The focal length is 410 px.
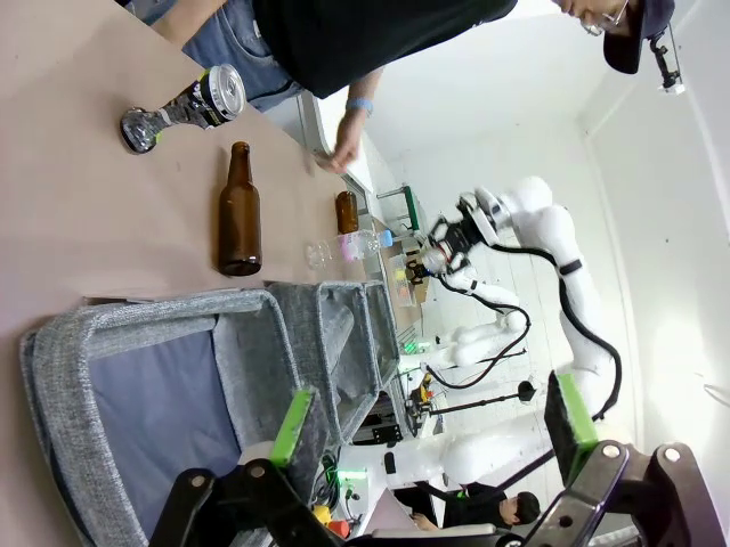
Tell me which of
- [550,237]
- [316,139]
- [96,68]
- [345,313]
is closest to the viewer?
[96,68]

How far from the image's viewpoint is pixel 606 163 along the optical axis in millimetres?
2878

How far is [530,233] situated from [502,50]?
1930 millimetres

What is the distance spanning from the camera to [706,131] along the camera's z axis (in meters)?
1.556

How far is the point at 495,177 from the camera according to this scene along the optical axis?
328.6cm

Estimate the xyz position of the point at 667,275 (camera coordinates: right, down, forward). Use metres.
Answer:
(2.062, -0.031, 2.289)

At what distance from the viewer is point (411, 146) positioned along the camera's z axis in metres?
3.418

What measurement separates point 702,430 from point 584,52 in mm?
2619

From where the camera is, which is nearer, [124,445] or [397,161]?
[124,445]

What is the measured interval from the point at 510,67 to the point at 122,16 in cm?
263.4

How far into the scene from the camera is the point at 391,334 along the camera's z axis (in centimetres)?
109.7

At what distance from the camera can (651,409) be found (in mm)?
2664

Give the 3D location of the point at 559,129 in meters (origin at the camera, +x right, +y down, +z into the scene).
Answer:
(1.676, -1.300, 3.139)

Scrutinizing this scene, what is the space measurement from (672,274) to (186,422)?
290.8 cm

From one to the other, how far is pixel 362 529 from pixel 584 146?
3.370 meters

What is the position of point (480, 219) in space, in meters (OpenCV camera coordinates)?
(0.258, -0.135, 0.894)

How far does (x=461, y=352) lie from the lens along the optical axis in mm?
2128

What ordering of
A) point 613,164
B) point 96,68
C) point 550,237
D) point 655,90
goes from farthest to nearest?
1. point 613,164
2. point 655,90
3. point 550,237
4. point 96,68

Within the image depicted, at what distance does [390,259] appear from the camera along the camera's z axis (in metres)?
2.114

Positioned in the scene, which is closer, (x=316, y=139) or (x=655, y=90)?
(x=316, y=139)

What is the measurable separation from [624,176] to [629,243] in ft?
1.752

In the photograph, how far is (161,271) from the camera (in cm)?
39.0

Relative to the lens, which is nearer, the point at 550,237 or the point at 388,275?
the point at 550,237
